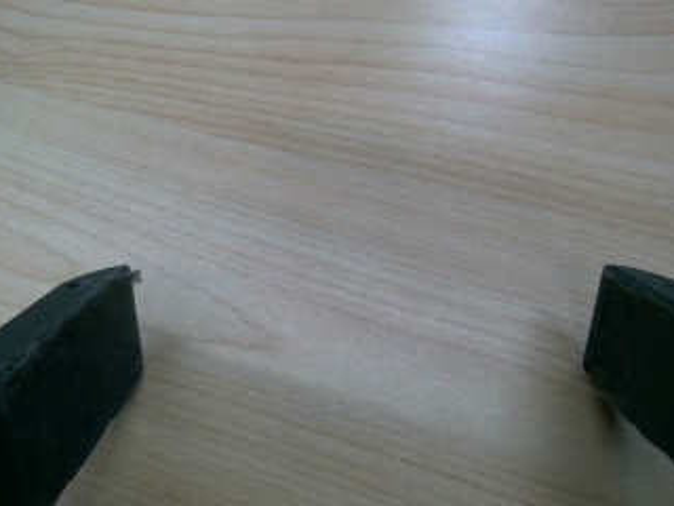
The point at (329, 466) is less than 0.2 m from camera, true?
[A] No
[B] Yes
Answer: B
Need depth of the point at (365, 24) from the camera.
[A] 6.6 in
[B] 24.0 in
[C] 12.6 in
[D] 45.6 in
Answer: A
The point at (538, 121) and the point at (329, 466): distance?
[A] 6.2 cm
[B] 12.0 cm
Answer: B
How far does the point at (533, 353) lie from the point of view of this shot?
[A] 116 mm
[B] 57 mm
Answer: A
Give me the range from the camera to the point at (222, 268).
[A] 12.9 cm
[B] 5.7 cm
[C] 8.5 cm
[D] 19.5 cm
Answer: A
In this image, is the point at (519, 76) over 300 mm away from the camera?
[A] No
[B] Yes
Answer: A
